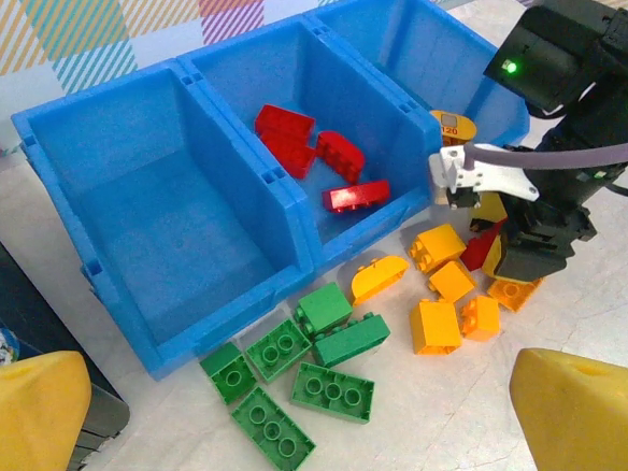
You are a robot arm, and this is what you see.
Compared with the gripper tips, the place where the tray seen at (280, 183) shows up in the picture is higher.
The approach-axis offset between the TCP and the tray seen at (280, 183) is 24.5cm.
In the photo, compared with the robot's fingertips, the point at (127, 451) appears lower.
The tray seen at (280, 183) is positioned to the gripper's left.
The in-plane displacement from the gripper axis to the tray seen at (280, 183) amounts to 1.2cm left and 5.3cm down.
